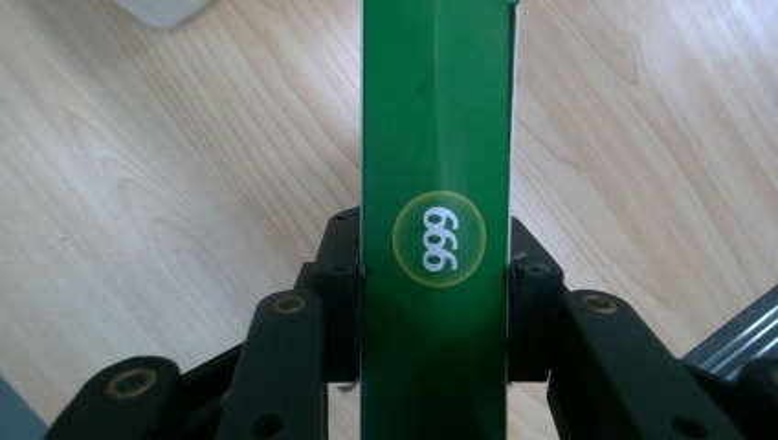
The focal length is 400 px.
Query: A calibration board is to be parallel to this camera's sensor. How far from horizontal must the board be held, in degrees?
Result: 6°
